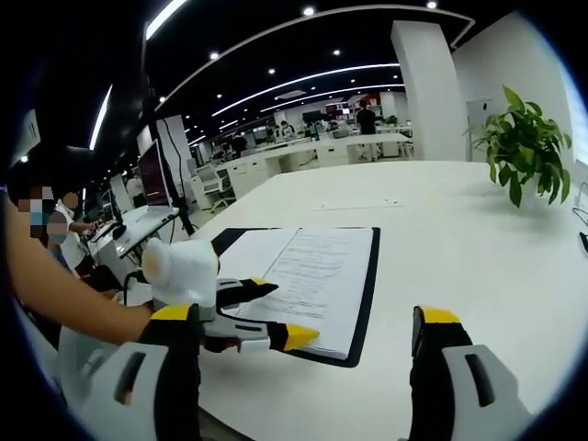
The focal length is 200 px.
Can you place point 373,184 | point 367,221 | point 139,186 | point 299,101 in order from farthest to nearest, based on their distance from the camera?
point 299,101 > point 139,186 > point 373,184 > point 367,221

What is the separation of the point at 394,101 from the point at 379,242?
6.94 metres

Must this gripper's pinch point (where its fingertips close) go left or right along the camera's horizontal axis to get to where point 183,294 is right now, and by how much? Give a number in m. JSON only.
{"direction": "left", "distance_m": 0.105}

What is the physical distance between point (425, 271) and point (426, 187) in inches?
16.78

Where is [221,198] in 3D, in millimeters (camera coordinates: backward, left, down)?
(-3321, 1455, -486)

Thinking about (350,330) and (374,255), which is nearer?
(350,330)

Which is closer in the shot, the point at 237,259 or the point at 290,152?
the point at 237,259

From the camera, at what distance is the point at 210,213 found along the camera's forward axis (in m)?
3.21

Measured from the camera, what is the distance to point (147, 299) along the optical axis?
14.01 inches

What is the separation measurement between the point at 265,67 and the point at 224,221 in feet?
14.87

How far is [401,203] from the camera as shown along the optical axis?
20.02 inches

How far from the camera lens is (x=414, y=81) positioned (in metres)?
1.66

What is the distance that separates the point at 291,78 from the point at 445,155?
13.848 feet

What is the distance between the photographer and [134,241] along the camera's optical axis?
0.42 metres

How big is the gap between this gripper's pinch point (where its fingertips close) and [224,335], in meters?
0.09

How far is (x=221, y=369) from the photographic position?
0.20 m

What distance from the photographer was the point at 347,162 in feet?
7.42

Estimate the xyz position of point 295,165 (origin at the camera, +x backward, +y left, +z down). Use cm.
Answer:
(-352.8, 11.5, -112.0)

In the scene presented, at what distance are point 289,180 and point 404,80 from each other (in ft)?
8.95

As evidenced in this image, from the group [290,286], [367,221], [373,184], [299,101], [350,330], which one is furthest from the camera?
[299,101]

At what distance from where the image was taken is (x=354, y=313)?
239mm

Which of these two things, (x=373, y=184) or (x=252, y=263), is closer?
(x=252, y=263)

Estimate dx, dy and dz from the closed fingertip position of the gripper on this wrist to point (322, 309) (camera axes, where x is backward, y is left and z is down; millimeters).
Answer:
(-134, -27, 58)

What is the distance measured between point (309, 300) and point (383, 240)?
208 mm

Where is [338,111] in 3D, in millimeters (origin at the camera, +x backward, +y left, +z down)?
(-4356, -960, -2954)

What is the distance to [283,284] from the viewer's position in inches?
12.84

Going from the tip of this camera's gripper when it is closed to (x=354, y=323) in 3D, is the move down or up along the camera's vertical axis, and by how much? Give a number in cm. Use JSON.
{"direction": "down", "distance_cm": 6.7}
